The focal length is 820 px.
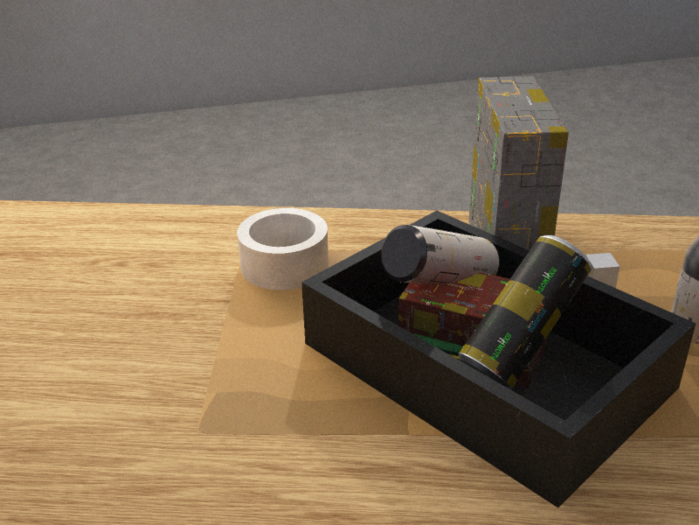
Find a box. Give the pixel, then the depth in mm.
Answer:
[516,161], 816 mm

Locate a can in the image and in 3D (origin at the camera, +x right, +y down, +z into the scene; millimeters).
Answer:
(526, 310), at (148, 40, 682)

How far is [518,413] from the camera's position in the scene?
635 mm

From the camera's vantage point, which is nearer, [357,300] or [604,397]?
[604,397]

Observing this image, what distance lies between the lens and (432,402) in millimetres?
711

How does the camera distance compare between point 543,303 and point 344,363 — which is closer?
point 543,303

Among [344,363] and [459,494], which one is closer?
[459,494]

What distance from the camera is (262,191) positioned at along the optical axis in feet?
9.585

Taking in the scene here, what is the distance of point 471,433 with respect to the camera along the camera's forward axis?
0.688 m

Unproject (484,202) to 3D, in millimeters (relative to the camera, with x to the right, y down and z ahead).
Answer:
(152, -67, 918)

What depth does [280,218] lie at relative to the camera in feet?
3.161

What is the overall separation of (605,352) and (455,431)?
190mm

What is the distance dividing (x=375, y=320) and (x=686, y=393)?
0.298 meters

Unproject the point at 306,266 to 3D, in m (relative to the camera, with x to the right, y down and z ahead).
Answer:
(-0.048, 0.004, 0.904)

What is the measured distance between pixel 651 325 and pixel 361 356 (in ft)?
0.872

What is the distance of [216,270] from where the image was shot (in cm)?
94.7

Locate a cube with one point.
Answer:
[604,268]

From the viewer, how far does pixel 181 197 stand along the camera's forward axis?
9.489ft

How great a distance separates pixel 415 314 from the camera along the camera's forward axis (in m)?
0.772

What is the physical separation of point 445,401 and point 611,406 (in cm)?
13.6
